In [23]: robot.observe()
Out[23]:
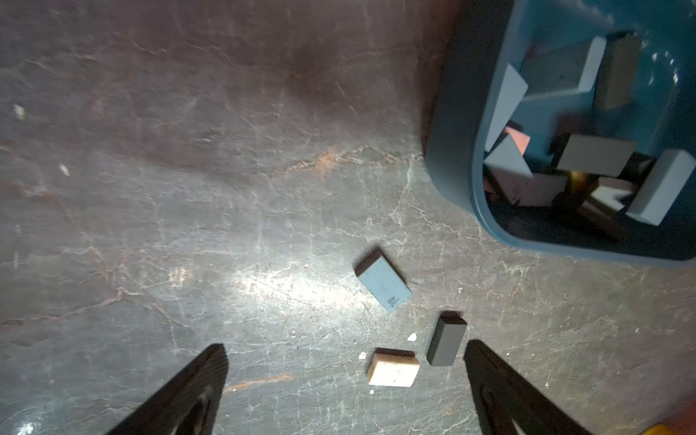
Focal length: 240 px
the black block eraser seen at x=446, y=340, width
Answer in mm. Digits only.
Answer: 27
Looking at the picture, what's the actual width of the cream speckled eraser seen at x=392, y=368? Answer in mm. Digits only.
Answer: 28
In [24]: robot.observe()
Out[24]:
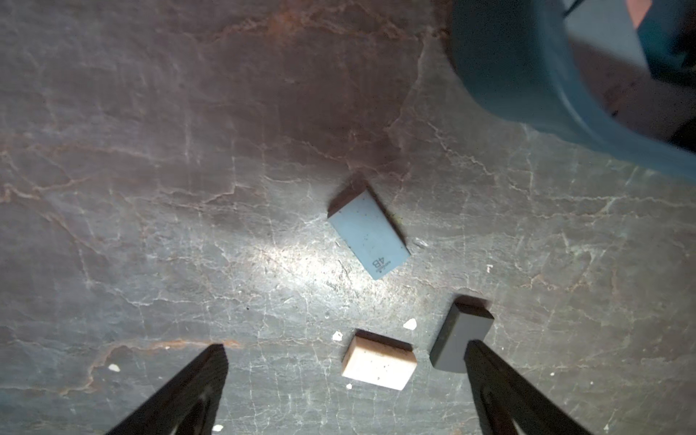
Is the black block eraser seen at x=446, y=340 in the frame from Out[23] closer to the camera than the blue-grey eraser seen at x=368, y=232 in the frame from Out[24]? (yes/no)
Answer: no
